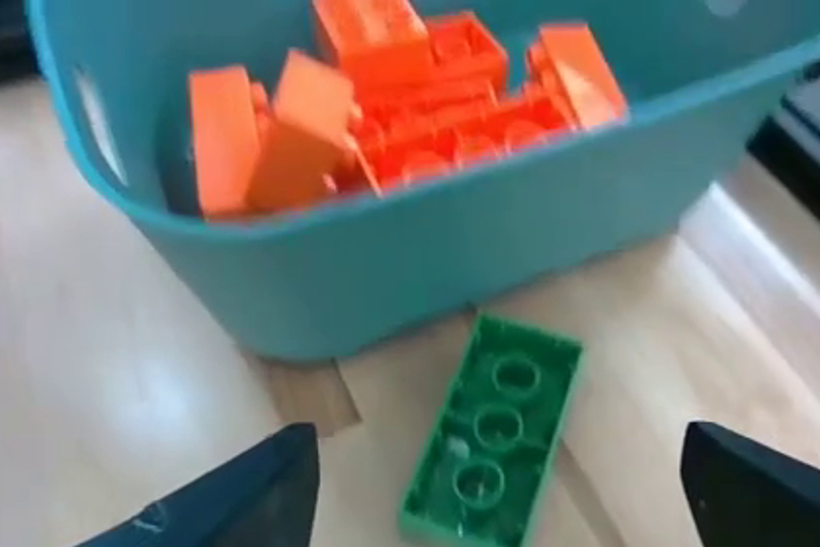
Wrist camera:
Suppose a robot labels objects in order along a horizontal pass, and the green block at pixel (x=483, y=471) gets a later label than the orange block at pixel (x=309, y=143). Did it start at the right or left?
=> left
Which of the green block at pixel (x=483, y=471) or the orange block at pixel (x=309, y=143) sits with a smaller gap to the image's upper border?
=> the orange block
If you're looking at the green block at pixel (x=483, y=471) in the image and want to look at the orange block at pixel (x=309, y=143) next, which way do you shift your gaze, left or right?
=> left
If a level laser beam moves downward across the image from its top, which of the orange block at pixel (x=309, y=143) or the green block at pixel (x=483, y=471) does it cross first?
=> the orange block
